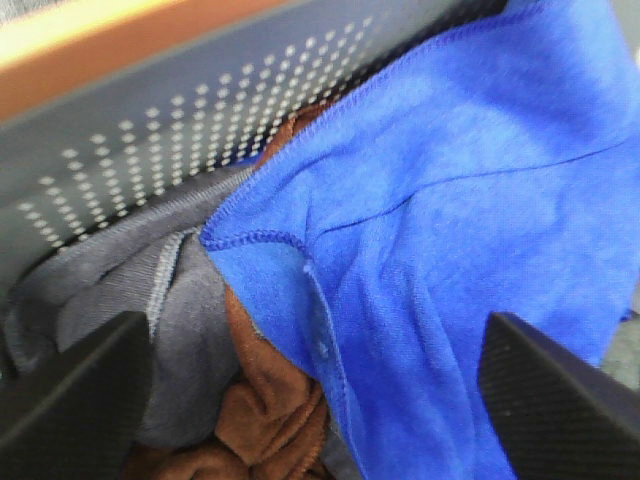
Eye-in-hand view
To blur out the part of the grey perforated basket at column 201, row 111 for privacy, which half of the image can stay sharp, right or left?
Answer: right
If the royal-blue plush towel at column 460, row 230 were nudged away from the picture's centre line, which way would it travel, right or left?
Answer: right
